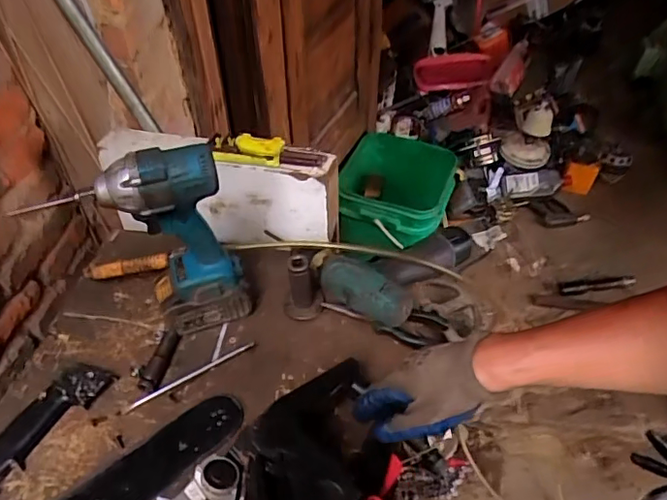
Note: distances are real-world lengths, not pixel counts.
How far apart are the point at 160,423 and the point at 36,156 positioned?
0.57 metres

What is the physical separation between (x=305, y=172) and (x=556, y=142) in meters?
1.51

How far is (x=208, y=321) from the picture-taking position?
0.69 meters

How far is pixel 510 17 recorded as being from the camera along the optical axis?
2.09 metres

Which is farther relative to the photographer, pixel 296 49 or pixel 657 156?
pixel 657 156

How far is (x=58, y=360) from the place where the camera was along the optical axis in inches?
26.50

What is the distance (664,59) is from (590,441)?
1.53 meters

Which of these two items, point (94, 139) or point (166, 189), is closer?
point (166, 189)

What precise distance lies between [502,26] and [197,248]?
1.87 m

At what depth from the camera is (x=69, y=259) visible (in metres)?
1.01

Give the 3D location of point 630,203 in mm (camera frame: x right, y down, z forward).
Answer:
(1006, -160, 1882)

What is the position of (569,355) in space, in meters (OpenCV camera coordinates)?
(0.201, 0.090, 0.473)

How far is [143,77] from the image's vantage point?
35.49 inches

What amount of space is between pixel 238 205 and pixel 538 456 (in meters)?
1.07

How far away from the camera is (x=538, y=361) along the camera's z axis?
0.48 metres

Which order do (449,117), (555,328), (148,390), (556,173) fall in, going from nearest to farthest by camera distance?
1. (555,328)
2. (148,390)
3. (556,173)
4. (449,117)

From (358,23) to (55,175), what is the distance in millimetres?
860

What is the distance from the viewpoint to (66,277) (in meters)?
1.00

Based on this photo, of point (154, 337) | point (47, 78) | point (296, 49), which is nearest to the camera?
point (154, 337)

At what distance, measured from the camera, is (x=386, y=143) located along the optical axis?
175.9 centimetres

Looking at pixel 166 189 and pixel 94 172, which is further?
pixel 94 172

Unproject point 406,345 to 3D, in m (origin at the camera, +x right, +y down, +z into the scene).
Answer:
(0.089, 0.117, 0.669)

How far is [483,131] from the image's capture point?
6.338ft
